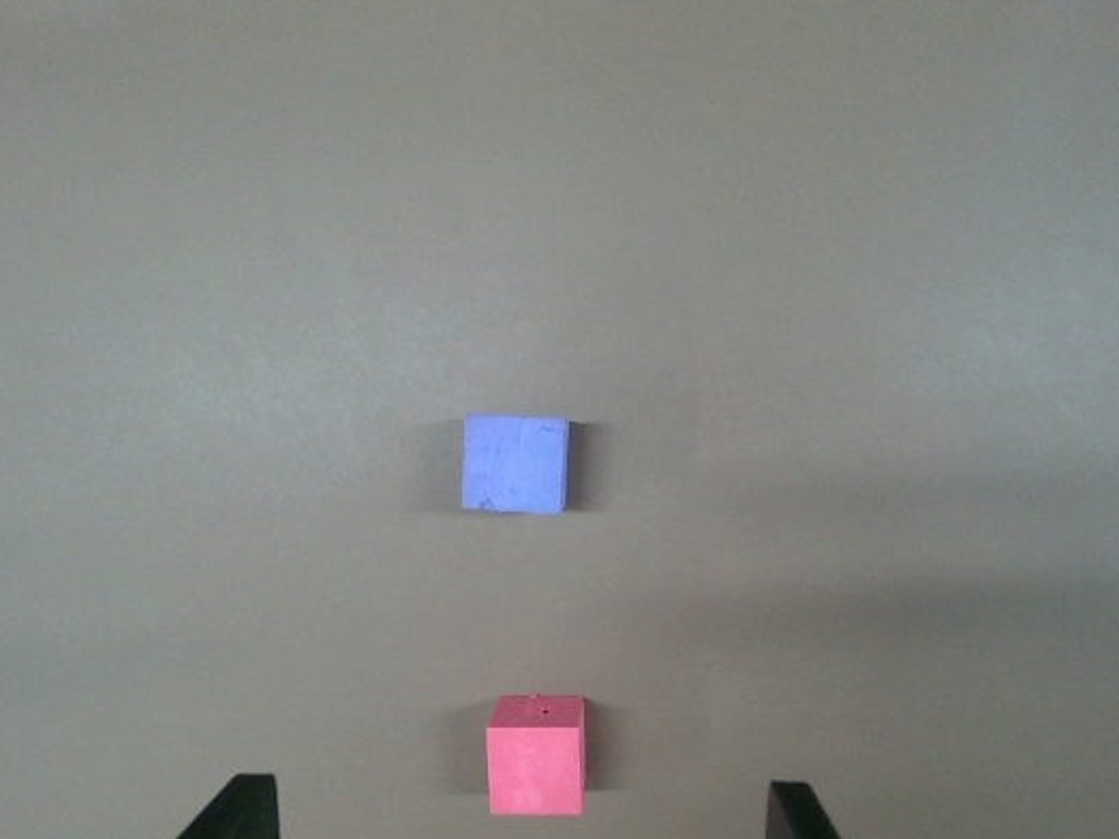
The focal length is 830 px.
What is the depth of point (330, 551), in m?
0.580
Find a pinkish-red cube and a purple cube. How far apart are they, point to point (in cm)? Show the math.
Pinkish-red cube: at (535, 756), depth ≈ 52.8 cm
Purple cube: at (516, 463), depth ≈ 50.8 cm
Gap across the image ≈ 18.6 cm
Depth gap = 52.8 − 50.8 = 2.0 cm
Distance = √(gap across the image² + depth gap²) = √(18.6² + 2.0²) = 18.7 cm
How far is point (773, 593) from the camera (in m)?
0.570
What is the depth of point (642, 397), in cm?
56.0
